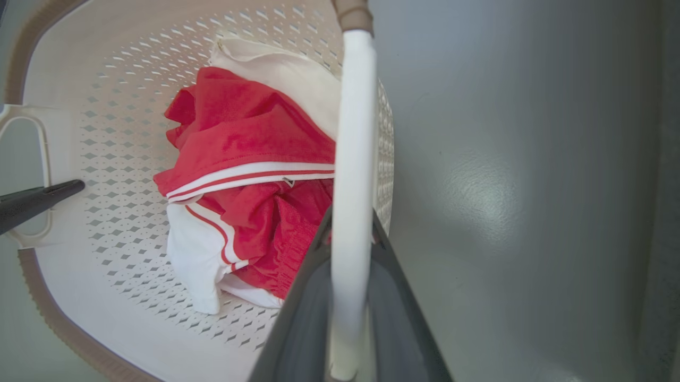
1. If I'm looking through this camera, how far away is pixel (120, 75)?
~203 millimeters
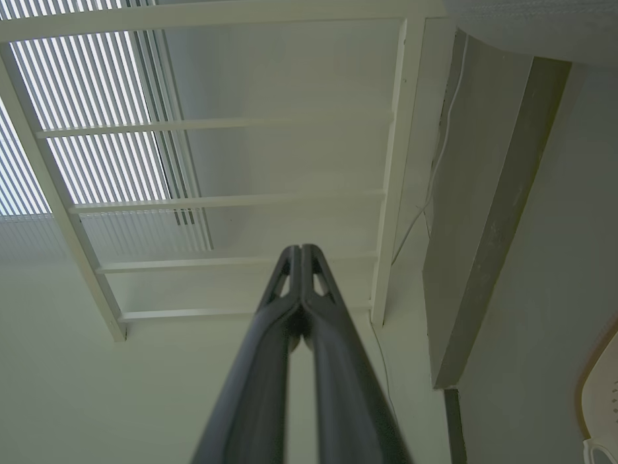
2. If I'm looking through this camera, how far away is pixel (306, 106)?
~734 millimeters
